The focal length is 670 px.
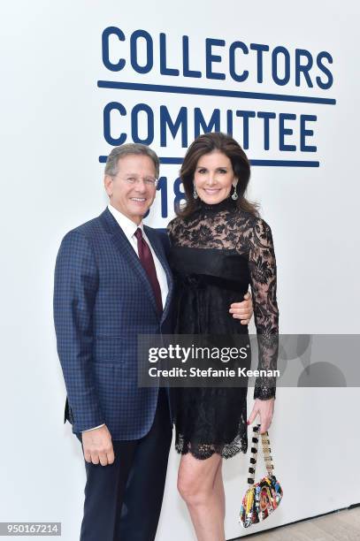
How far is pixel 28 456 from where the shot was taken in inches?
121

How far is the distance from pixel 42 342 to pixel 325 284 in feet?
5.35

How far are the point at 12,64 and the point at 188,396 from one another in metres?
1.57

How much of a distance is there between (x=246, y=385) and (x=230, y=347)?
0.56 ft

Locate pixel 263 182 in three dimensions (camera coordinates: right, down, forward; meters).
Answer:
(0.44, -0.46, 3.52)

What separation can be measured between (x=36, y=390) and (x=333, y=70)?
7.60 feet

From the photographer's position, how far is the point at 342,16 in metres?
3.68

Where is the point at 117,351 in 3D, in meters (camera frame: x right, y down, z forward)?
(-0.22, 0.28, 2.30)

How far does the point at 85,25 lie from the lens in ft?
9.77

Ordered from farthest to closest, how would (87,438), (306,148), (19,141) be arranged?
1. (306,148)
2. (19,141)
3. (87,438)

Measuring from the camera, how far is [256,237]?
2.49m

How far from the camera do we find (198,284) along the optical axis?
2520 millimetres

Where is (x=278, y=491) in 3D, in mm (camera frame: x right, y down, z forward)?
(400, 898, 2734)

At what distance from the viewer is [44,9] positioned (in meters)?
2.89

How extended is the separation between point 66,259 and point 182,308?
1.73 ft

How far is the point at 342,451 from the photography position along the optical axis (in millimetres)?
3949

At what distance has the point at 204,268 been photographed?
250 cm

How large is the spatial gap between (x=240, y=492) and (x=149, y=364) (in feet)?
5.10

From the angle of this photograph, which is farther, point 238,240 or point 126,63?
point 126,63

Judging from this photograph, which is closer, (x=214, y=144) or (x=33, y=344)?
(x=214, y=144)

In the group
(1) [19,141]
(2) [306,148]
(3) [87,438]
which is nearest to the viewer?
(3) [87,438]

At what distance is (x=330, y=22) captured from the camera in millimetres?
3646
